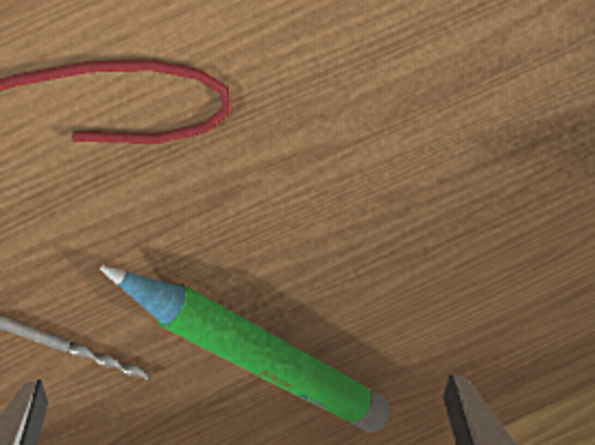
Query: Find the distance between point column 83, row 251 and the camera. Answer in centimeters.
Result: 20.4 centimeters
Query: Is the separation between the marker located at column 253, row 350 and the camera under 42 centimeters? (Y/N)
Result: Y
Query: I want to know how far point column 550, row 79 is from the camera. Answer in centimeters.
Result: 22.6 centimeters
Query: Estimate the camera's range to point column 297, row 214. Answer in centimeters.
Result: 22.2 centimeters
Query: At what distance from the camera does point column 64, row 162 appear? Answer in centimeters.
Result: 18.8 centimeters
